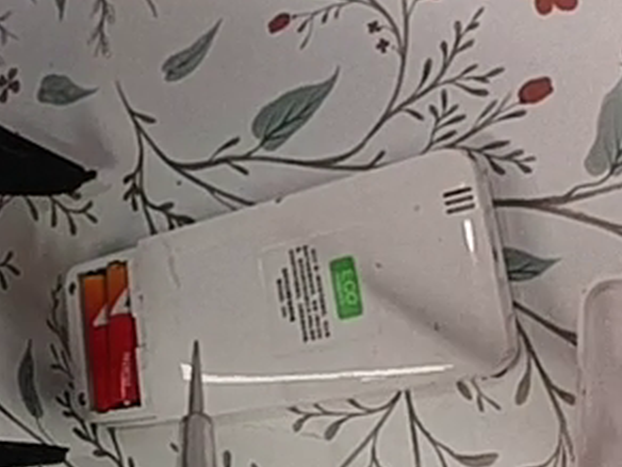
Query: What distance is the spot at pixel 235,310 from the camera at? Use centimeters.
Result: ~19.3cm
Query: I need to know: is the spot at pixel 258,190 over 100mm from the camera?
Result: yep
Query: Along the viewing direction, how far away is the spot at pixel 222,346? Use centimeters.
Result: ~19.4cm
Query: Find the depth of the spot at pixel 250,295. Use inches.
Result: ~7.5in
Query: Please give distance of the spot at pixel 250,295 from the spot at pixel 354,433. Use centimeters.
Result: ~4.7cm
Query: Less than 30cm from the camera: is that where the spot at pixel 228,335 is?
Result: yep
